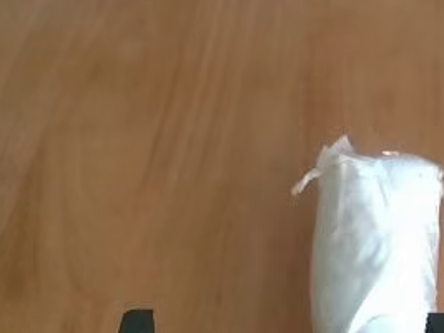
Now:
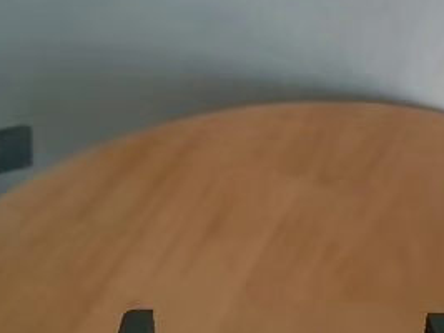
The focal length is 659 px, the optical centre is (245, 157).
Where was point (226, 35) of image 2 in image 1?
out of view
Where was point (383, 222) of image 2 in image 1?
[122, 6]
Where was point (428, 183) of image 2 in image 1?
out of view
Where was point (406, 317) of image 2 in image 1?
[143, 80]
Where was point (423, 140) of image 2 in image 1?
out of view
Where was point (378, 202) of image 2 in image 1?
out of view
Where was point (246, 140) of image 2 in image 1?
out of view
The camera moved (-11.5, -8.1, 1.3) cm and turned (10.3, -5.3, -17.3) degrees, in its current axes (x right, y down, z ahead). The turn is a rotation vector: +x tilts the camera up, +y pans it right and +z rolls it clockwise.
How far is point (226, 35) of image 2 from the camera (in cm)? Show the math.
Same point in image 1: out of view, so can't triangulate
Depth by eye ≈ 67.3 cm
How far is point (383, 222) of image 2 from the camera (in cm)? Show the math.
Same point in image 1: (122, 6)
Lens distortion: small
Corrected for the turn = (122, 6) rotated by (-10.3, 5.3, 17.3) degrees = (217, 107)
Shift in x = 217 - 383 = -166 px
Pixels from centre = 217 - 245 = -28 px
Depth = (focal length · move right - pixels from centre · move ahead) / shift = (659 · (-11.5) - (-28) · 1.3) / (-166) = (-7578.5 - (-36.4)) / (-166) = -7542.1 / (-166) = 45.4 cm
